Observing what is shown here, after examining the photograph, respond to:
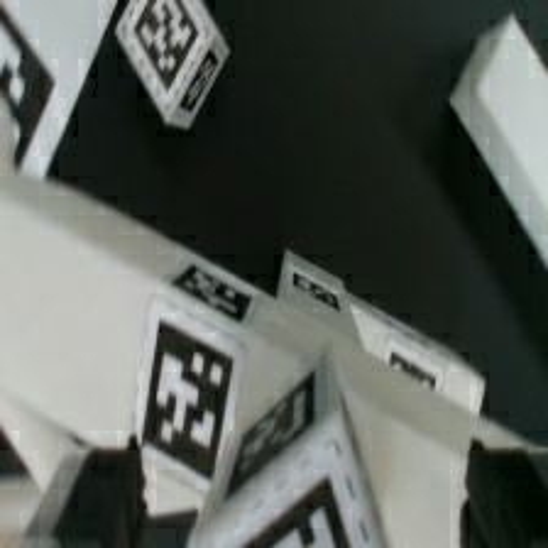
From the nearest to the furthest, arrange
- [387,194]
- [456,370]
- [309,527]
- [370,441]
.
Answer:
[309,527] → [370,441] → [456,370] → [387,194]

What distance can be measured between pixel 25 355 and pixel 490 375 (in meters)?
0.20

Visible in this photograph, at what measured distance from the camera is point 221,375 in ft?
0.32

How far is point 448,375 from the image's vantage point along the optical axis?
16.4cm

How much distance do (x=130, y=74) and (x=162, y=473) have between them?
5.20 inches

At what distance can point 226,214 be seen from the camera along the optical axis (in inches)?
7.72

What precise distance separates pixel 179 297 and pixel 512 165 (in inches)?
5.61

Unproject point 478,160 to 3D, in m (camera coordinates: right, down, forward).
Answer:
(0.096, -0.030, 0.187)

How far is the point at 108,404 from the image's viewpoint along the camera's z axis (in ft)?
0.33

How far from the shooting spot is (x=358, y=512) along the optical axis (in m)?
0.07

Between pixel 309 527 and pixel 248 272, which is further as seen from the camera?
pixel 248 272

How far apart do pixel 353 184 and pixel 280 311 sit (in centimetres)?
8.9

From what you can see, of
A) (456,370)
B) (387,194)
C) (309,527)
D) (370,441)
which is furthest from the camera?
(387,194)

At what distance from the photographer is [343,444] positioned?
0.213 ft

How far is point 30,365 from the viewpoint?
0.10 meters

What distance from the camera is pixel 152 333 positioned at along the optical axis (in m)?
0.10

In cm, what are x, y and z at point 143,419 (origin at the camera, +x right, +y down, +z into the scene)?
(-3.5, 2.2, 10.0)

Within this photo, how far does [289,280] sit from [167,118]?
0.211 feet

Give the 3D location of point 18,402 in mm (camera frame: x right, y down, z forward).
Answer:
(-74, 21, 110)

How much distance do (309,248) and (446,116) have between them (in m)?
0.07

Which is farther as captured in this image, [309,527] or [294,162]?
[294,162]

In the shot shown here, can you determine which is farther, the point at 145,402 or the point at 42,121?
the point at 42,121

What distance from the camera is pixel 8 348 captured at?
0.332 ft
